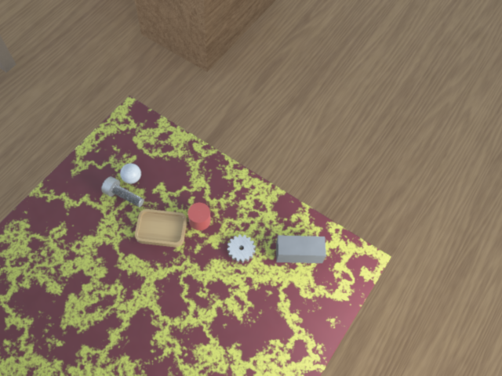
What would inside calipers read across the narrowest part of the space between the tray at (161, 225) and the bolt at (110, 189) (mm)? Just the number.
10

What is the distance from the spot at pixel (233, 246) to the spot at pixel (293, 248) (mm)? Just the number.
121

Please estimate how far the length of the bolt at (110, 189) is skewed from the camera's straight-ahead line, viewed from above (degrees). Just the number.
66

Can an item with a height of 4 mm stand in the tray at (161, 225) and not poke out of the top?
yep

